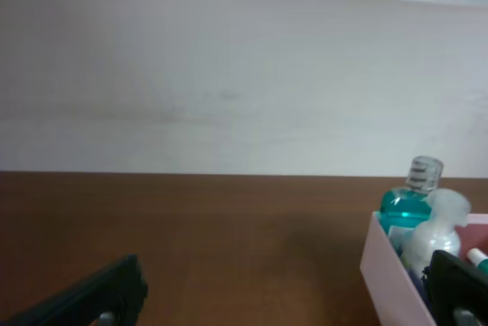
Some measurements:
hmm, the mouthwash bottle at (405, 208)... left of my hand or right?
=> Right.
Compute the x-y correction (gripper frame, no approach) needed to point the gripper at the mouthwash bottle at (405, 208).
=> 13.3 centimeters to the right, then 12.0 centimeters down.
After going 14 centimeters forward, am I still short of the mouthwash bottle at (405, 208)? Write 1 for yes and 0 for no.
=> 1
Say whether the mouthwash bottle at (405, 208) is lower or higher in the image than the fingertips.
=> Higher.
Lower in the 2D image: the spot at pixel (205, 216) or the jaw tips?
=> The jaw tips.
